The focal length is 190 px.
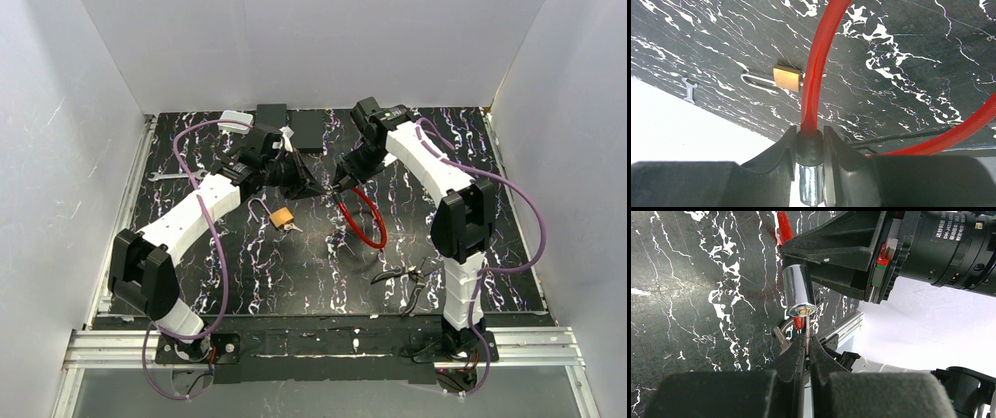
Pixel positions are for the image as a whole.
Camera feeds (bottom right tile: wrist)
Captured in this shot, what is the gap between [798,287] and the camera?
0.491ft

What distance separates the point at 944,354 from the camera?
2.039 ft

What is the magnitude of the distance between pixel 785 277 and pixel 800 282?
0.02 meters

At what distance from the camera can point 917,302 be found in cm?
62.0

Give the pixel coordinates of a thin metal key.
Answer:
(807, 326)

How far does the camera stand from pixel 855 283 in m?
0.17

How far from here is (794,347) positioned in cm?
11.1

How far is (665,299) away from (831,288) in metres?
0.21

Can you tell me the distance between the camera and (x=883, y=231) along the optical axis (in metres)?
0.14

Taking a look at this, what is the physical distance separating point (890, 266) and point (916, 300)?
57.2cm

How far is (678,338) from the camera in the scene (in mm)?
260

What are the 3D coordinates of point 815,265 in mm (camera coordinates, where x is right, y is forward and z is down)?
(6, 181, -49)

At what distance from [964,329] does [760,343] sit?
59.7 cm

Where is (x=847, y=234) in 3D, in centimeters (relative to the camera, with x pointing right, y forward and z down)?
(3.0, 14.8, -6.5)

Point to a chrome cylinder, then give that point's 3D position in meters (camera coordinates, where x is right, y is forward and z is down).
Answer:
(799, 290), at (-0.008, 0.148, -0.020)

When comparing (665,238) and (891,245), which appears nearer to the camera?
(891,245)

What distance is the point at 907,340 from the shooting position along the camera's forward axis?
69.3 centimetres

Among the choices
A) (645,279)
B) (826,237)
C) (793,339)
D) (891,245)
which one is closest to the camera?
(891,245)

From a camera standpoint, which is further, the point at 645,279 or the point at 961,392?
the point at 961,392

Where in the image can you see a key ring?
(779,329)
